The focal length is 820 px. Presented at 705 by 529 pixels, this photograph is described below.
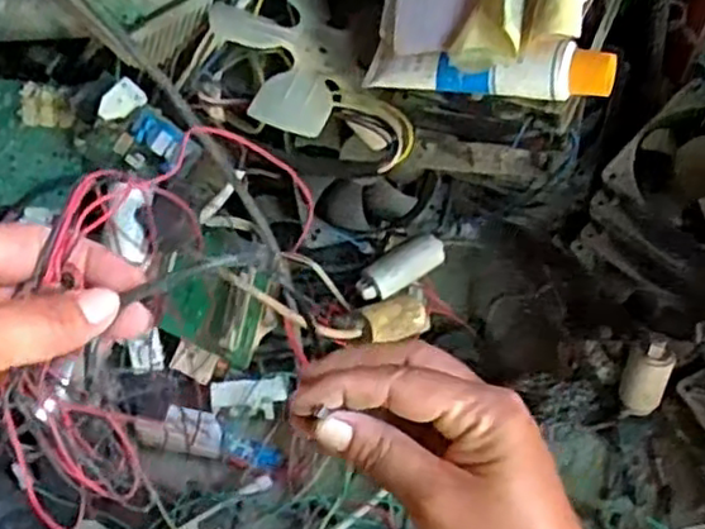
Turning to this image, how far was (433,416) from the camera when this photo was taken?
0.322m

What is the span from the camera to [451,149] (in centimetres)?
56.9

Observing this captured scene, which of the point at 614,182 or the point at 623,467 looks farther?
the point at 623,467

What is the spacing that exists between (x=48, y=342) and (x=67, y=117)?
1.185 ft

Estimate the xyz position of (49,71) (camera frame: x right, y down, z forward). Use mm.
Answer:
(-226, -145, 624)

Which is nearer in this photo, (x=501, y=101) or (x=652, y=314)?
(x=501, y=101)

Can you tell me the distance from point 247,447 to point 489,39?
0.353 m

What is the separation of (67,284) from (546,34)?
0.290 meters

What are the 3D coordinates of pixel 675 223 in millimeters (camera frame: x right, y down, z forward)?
(209, -27, 521)

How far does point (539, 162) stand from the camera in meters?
0.563

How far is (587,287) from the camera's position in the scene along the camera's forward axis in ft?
2.174

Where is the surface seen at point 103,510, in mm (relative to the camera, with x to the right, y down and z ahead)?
(-180, 178, 601)

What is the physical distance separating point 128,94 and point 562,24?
297 mm

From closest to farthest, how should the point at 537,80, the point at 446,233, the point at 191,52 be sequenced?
the point at 537,80 < the point at 191,52 < the point at 446,233

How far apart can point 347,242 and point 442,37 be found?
198 mm

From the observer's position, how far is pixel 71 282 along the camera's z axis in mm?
314

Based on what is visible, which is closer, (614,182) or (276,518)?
(614,182)

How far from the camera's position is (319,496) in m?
0.613

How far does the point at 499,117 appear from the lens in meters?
0.511

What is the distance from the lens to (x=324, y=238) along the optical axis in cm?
63.9

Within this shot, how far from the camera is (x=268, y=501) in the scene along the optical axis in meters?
0.611

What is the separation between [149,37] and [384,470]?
34.6cm

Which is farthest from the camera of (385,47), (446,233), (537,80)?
(446,233)
